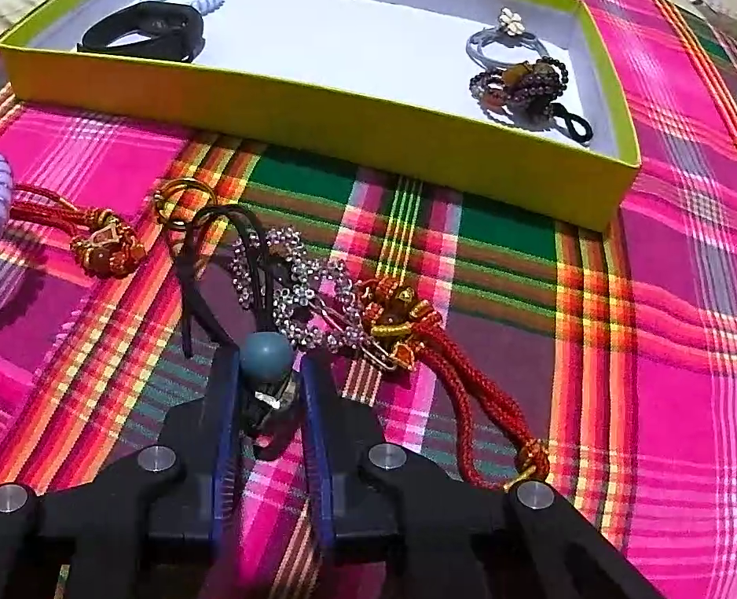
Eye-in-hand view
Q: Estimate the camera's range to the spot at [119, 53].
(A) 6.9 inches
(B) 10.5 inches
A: (A) 6.9 inches
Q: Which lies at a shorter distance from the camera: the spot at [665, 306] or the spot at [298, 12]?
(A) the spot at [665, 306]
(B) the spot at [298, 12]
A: (A) the spot at [665, 306]
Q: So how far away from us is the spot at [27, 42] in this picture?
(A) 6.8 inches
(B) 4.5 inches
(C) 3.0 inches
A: (A) 6.8 inches
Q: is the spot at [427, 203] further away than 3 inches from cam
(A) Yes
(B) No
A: (A) Yes
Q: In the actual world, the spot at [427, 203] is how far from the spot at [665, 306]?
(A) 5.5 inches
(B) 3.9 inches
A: (B) 3.9 inches
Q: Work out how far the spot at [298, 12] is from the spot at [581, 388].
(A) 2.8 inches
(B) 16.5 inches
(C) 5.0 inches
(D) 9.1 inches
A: (D) 9.1 inches
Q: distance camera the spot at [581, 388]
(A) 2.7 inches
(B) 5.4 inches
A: (B) 5.4 inches
